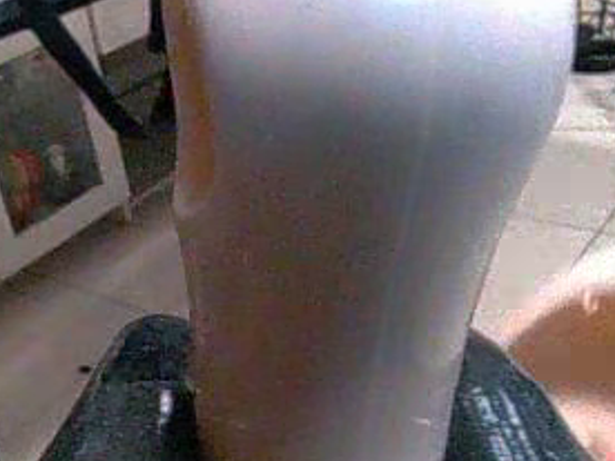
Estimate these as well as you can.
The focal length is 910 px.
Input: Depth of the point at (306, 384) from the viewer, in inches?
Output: 2.3 in
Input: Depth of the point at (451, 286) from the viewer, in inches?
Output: 2.4 in
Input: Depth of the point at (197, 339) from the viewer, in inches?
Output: 2.5 in
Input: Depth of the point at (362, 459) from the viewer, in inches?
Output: 2.5 in
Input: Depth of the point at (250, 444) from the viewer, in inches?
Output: 2.5 in
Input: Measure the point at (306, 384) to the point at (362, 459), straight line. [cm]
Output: 0.7 cm
